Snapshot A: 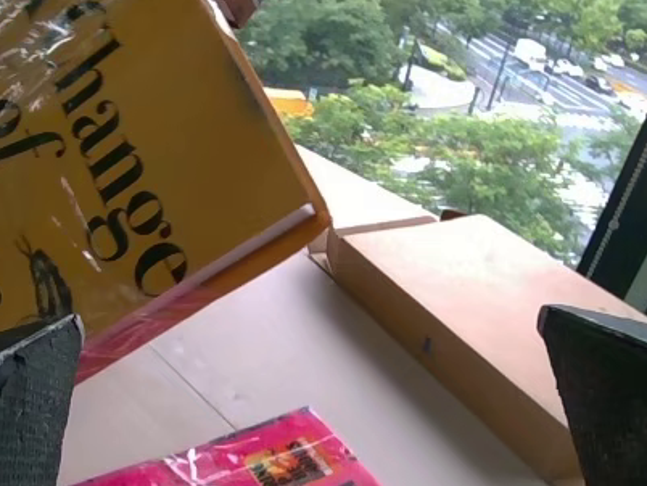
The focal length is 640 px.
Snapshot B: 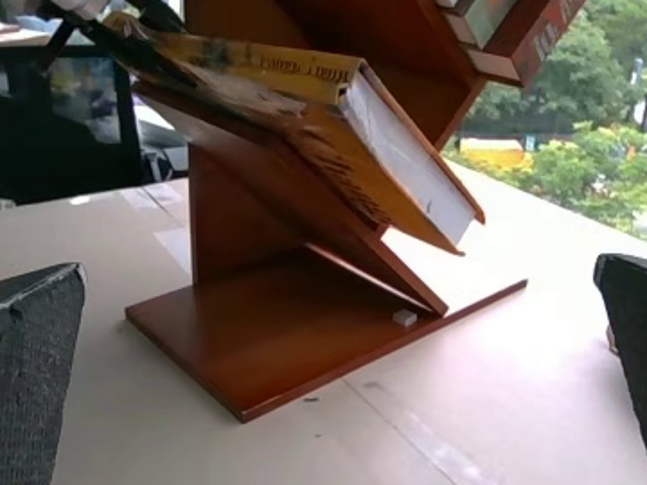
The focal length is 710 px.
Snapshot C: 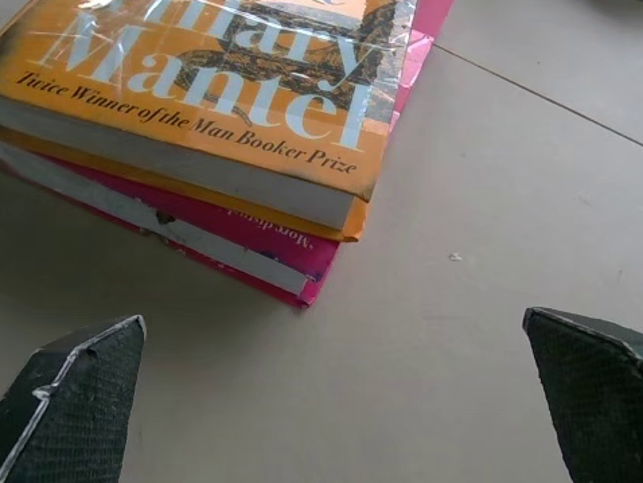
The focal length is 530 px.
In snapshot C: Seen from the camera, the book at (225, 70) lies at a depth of 7.9 inches.
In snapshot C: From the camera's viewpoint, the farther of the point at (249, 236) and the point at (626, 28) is the point at (626, 28).
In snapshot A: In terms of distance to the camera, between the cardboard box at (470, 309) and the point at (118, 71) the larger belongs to the cardboard box at (470, 309).
